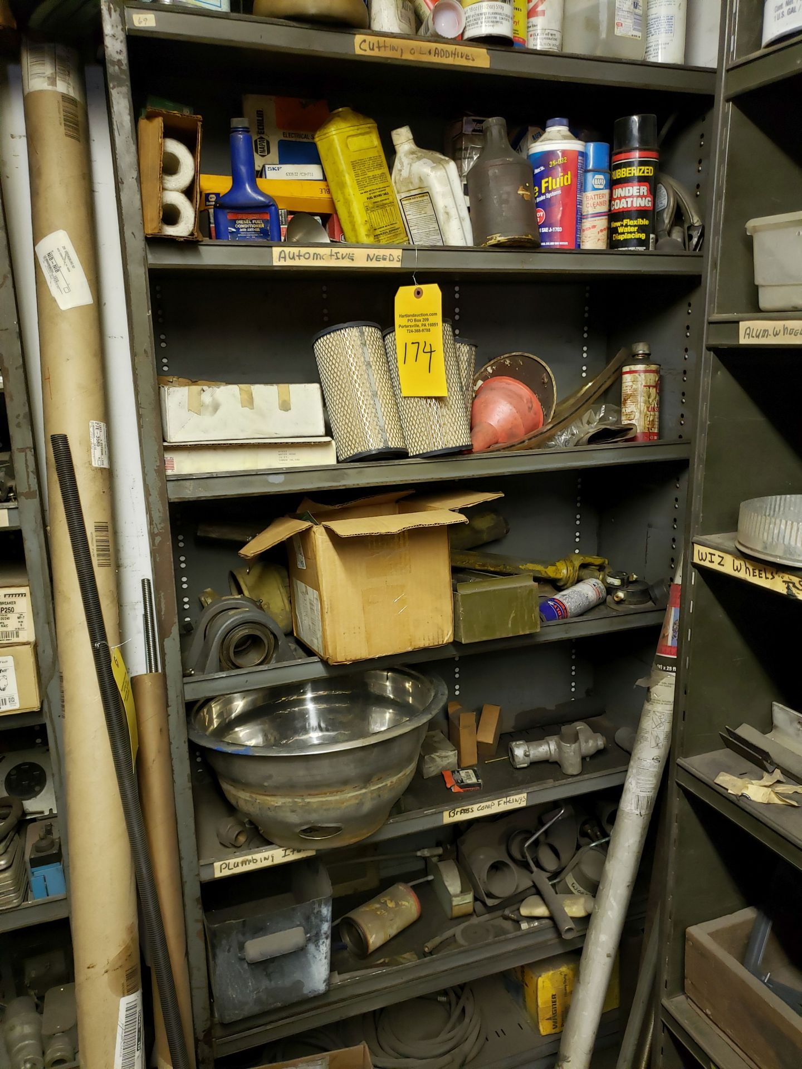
the yellow jug with label at x=360, y=180 long side: 24 cm
gripper opening for the yellow jug with label at x=360, y=180: 10 cm
width of the pleated air filter element at x=358, y=392 in scene: 11 cm
the small white box at x=246, y=456 length estimate: 28 cm
the pleated air filter element at x=358, y=392 overall length: 23 cm
the large metal bowl at x=320, y=751 length estimate: 39 cm
